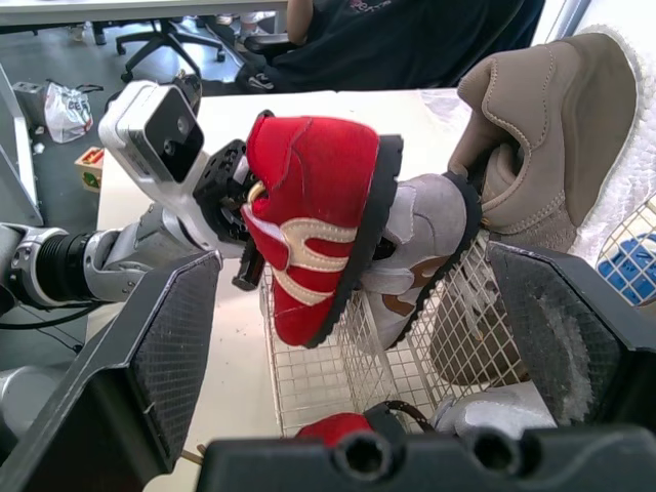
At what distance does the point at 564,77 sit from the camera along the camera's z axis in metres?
0.193

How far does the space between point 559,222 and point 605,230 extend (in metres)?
0.039

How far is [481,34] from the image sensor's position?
0.958m

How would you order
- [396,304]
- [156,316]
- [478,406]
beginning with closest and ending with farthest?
[156,316] → [478,406] → [396,304]

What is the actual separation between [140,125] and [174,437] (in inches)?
6.61

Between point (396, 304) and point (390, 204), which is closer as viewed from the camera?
point (390, 204)

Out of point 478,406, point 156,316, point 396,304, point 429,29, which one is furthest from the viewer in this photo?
point 429,29

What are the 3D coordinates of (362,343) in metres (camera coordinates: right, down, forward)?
(0.024, 0.070, 0.280)

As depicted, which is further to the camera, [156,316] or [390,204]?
[390,204]

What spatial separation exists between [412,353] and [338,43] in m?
0.790

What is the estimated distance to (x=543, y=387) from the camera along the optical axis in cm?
8.1

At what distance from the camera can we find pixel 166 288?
0.074 meters

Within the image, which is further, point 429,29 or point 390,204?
point 429,29

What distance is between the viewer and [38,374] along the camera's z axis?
0.425m

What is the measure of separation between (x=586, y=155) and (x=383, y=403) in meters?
0.161

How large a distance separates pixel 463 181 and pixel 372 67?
777mm

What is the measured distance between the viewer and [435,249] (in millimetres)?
242

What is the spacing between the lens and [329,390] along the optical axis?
1.202ft

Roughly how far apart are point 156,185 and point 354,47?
842 millimetres

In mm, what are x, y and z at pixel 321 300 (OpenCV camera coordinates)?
(-4, 30, 208)

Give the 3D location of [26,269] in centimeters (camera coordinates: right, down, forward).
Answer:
(-23.7, 2.1, 31.2)

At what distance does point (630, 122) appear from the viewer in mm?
194

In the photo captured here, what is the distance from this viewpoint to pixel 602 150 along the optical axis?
0.659 feet
